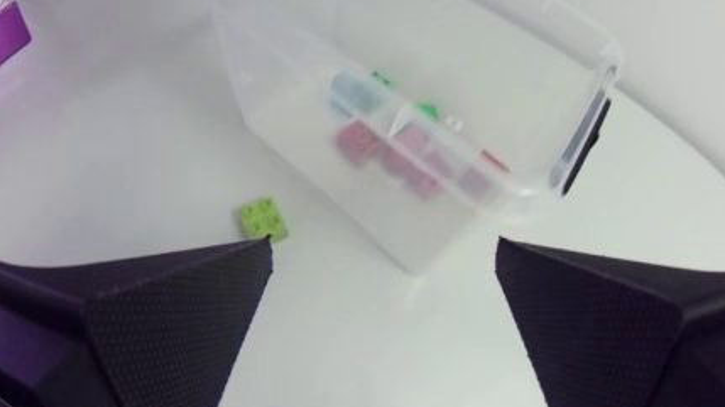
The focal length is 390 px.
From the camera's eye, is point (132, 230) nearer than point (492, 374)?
No

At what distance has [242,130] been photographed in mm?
359

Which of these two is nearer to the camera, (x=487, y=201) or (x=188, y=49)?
(x=487, y=201)

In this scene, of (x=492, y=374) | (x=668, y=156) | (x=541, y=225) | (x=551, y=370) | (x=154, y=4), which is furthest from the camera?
(x=154, y=4)

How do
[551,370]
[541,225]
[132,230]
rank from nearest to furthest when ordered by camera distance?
[551,370]
[132,230]
[541,225]

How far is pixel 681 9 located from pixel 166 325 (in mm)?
598

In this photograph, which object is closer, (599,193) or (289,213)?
(289,213)

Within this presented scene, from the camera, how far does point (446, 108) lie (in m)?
0.357

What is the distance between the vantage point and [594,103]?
188 millimetres

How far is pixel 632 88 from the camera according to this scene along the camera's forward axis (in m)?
0.467

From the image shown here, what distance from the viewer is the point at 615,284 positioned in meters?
0.054

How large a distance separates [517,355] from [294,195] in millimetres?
231

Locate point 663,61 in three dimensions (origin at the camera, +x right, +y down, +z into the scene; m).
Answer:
(0.435, -0.190, 0.402)

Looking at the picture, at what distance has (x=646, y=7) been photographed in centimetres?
36.9

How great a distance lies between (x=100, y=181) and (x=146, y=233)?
83 millimetres

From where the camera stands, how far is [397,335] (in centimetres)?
28.0

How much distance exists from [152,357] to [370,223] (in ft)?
0.864

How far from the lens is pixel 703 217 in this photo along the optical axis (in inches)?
14.33

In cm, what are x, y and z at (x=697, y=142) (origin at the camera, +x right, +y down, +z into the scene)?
(53.0, -7.5, 43.5)

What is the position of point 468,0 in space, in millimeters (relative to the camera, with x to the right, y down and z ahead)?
(86, -163, 272)

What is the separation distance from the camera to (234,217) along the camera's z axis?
12.36 inches

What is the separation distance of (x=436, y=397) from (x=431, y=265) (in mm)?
109

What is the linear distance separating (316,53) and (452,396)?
0.250m
